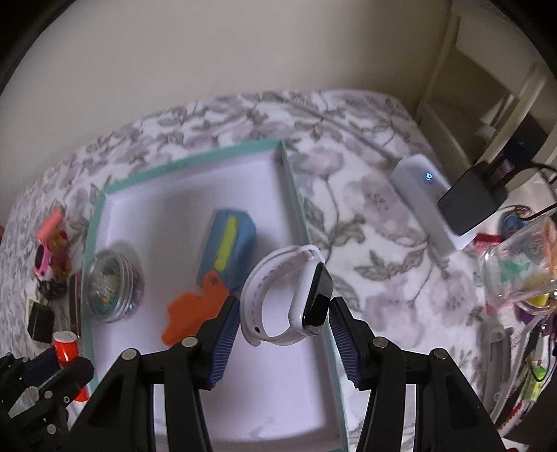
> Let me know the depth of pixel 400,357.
6.3 cm.
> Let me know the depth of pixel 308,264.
10.9 cm.
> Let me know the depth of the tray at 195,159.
20.3 cm.
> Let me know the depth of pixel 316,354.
15.3 cm.
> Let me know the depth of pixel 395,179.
21.0 cm.
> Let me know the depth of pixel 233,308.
10.9 cm.
